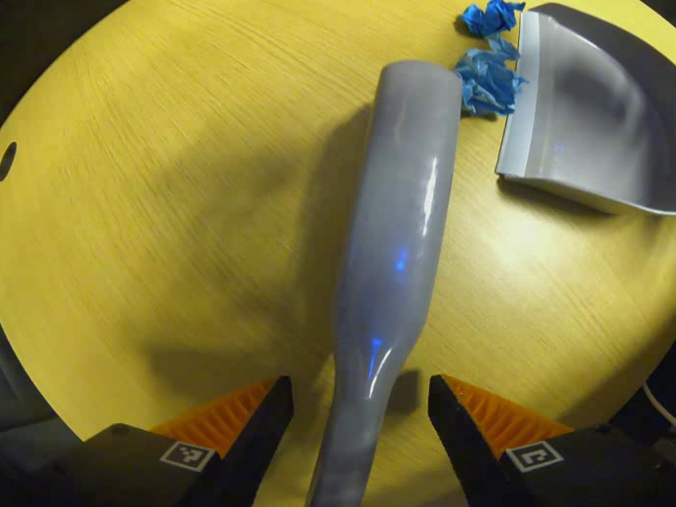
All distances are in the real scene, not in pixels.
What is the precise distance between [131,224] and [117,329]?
78mm

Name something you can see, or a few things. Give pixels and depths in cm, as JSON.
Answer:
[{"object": "yellow wooden table", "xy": [167, 178], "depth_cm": 16.2}, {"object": "dustpan", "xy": [605, 125], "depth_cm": 15.0}, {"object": "broom", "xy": [394, 209], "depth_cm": 10.5}]

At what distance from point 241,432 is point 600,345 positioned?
223mm

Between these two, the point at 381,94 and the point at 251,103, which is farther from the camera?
the point at 251,103

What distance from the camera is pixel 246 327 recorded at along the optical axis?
0.159 metres

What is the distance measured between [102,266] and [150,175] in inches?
2.96

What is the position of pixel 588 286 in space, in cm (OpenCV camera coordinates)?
(16.0, 2.6, 15.2)

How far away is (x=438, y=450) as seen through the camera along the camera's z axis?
154 mm

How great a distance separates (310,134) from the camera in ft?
0.526

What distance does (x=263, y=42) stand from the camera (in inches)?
6.39

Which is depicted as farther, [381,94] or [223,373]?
[223,373]

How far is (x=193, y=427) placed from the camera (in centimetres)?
8.7

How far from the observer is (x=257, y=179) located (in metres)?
0.160

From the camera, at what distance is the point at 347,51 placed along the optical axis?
16.0 centimetres

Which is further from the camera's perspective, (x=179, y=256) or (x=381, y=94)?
(x=179, y=256)

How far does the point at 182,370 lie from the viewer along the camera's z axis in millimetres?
160

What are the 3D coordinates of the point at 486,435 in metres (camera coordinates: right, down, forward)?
(0.049, 0.072, 0.081)

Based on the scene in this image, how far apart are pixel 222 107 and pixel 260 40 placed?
0.067 m
